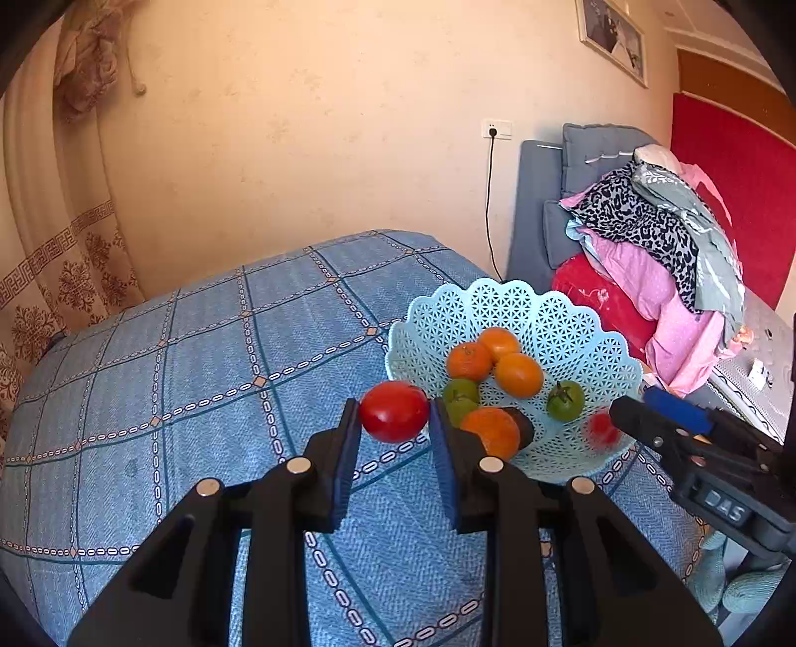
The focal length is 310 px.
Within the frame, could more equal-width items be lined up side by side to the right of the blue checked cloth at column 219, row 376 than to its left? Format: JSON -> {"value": "yes"}
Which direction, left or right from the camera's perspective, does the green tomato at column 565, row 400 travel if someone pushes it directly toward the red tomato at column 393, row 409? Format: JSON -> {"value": "left"}
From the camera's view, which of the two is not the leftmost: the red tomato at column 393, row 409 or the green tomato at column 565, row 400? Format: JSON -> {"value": "the green tomato"}
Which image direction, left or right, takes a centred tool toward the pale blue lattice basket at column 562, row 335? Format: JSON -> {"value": "right"}
